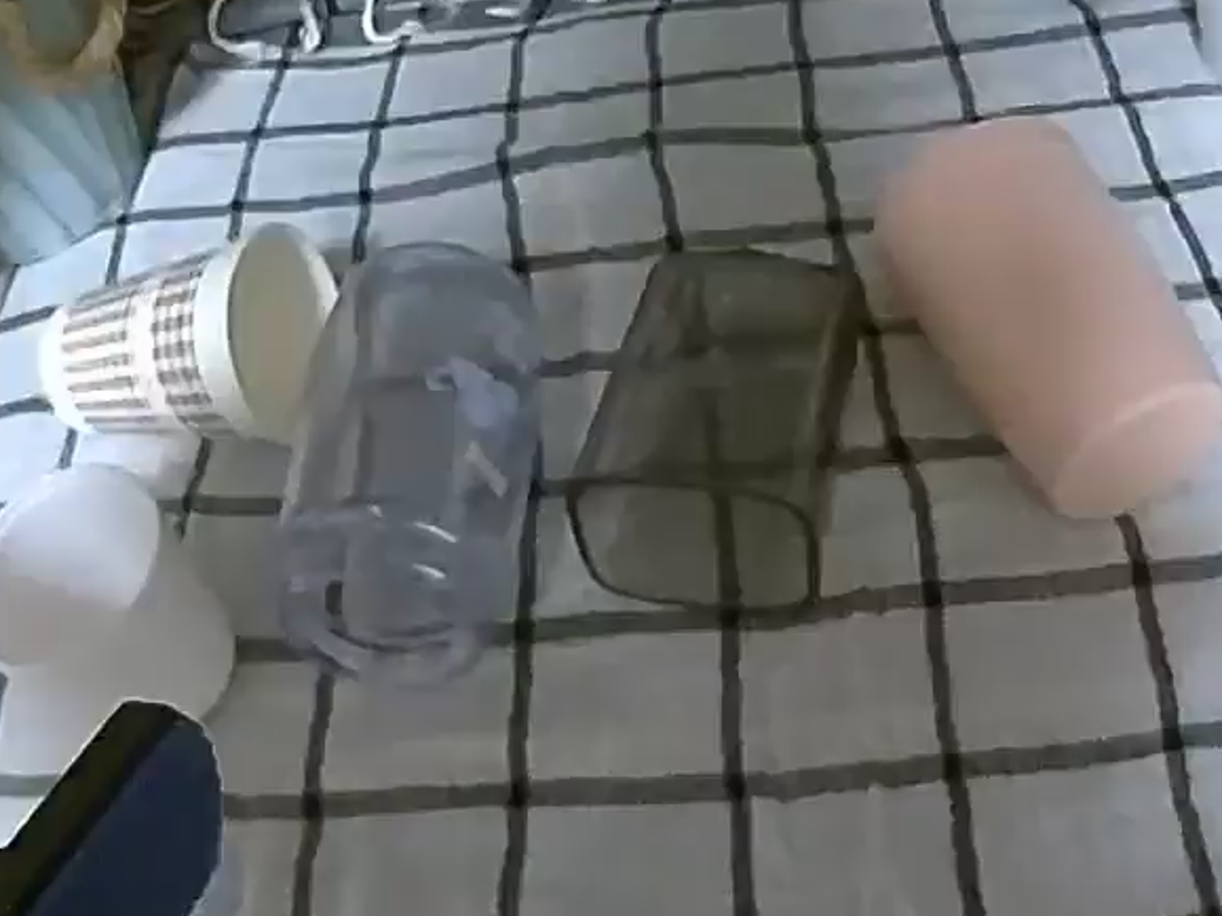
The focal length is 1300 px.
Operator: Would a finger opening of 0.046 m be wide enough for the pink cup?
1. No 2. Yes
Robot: 1
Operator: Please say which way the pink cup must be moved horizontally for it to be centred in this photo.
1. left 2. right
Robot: 1
